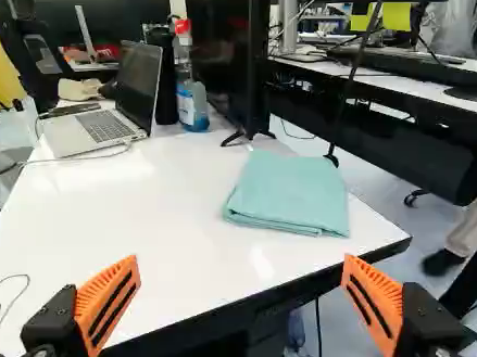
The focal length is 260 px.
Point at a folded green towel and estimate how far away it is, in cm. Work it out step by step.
Position in the image: (290, 192)
Edge pixels: (235, 186), (347, 200)
Apparent size = √((347 − 235)² + (200 − 186)²) = 113 px
True size ≈ 19.3 cm
Distance = focal length × true size ÷ apparent size = 260 × 19.3 ÷ 113 = 44.4 cm
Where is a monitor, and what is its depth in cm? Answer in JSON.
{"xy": [230, 41], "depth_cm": 56.6}
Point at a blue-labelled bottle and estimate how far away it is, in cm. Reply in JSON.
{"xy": [190, 98], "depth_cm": 68.7}
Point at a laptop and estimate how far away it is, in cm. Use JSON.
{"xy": [114, 114], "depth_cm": 83.0}
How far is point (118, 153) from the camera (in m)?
0.619
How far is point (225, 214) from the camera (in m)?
0.409
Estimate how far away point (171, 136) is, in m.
0.717
